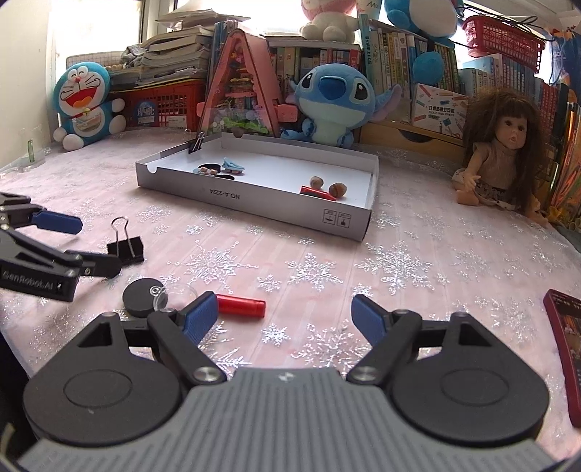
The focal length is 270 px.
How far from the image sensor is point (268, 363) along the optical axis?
0.475 feet

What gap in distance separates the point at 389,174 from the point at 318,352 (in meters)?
0.38

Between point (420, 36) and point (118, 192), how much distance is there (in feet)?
2.21

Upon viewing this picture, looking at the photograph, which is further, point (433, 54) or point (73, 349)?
point (433, 54)

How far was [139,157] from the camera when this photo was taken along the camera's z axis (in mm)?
443

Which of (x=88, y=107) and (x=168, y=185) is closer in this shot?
(x=168, y=185)

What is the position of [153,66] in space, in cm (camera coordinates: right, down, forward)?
(-34.8, -42.7, 54.1)

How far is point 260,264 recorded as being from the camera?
0.22 m

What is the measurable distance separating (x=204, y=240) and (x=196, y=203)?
0.253 ft

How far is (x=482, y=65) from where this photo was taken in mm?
404

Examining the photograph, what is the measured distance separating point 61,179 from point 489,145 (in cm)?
78.1

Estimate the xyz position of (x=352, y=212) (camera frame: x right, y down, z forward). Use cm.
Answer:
(6.0, -1.7, 24.6)

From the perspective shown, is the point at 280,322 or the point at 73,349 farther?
the point at 280,322

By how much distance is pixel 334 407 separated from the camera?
0.149 ft

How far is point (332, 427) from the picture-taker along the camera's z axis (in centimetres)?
4.0

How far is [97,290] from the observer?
17.0 centimetres

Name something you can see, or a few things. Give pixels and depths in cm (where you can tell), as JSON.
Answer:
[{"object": "grey cardboard tray", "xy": [254, 203], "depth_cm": 27.6}, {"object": "clear plastic dome", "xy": [171, 294]}, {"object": "black disc", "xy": [140, 296], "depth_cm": 16.4}, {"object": "doll", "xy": [508, 153], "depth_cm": 35.2}, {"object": "black binder clip", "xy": [127, 247], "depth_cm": 20.1}, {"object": "red cylinder", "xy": [242, 307], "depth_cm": 17.0}]

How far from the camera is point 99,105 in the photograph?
55.0 centimetres
